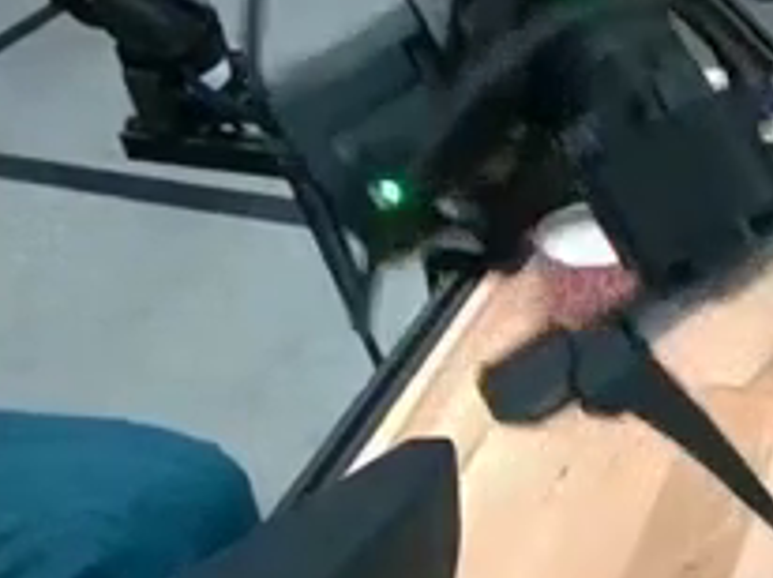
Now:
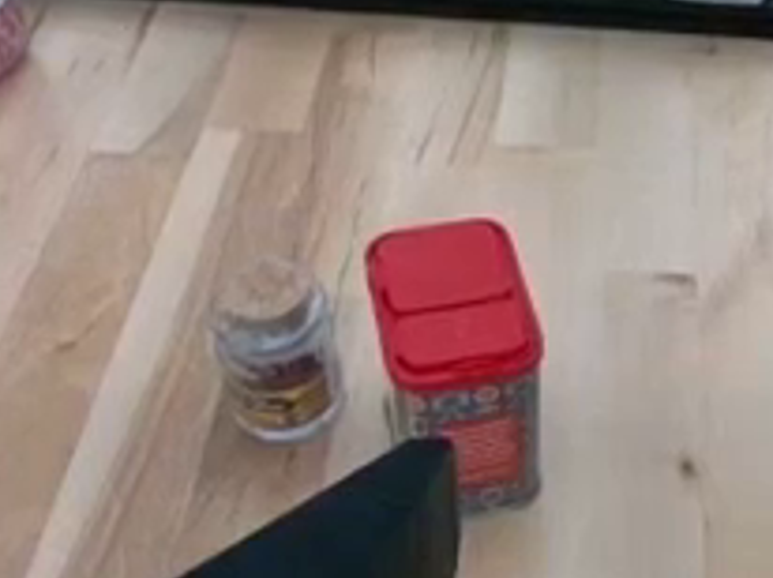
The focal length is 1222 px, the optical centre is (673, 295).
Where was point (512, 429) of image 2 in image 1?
out of view
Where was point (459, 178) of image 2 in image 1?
out of view
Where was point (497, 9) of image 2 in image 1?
out of view
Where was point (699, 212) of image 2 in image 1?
out of view
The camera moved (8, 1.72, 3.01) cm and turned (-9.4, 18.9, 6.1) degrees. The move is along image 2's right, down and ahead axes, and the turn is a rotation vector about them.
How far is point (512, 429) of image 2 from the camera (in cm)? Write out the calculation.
Match in image 1: out of view, so can't triangulate
Depth ~ 38.7 cm
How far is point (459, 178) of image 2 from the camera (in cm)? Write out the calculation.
Match in image 1: out of view, so can't triangulate
Depth ~ 54.2 cm
